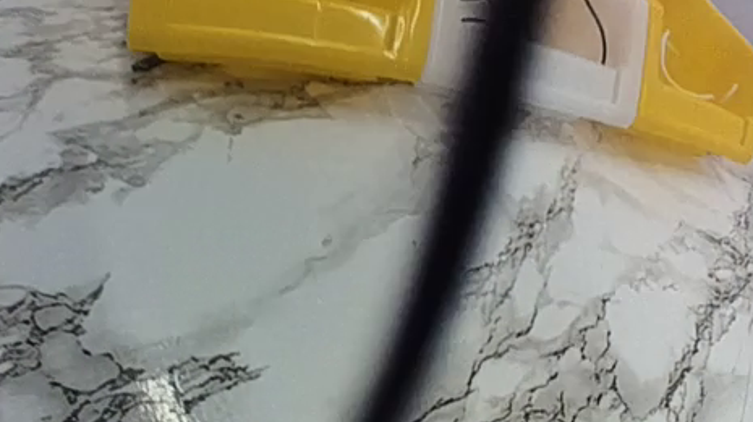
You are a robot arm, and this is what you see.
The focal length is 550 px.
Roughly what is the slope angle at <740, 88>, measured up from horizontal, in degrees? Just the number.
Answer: 75
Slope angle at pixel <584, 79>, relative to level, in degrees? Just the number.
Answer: 44
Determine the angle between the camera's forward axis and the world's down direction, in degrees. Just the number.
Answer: 42
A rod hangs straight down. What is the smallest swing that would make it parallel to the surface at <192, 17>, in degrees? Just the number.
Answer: 43
